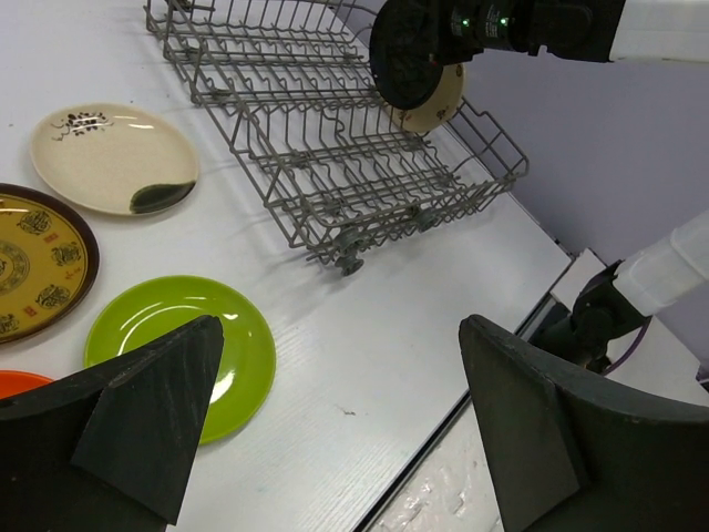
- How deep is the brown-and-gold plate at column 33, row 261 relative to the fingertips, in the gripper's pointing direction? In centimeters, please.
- 14.9 cm
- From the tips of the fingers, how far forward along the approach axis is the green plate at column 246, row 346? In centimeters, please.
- 11.5 cm
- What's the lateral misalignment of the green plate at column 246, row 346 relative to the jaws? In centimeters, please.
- Left by 9.5 cm
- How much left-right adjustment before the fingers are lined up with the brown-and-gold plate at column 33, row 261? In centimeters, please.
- Left by 26.1 cm
